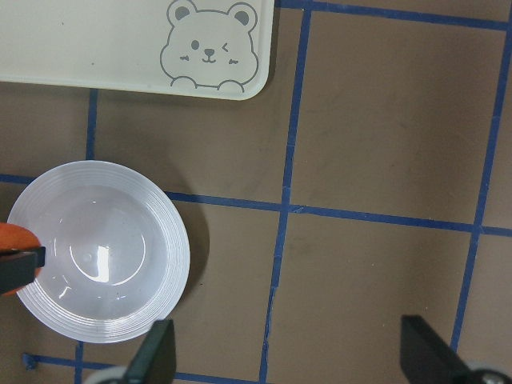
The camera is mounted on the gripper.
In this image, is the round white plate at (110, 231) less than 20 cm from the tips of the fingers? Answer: No
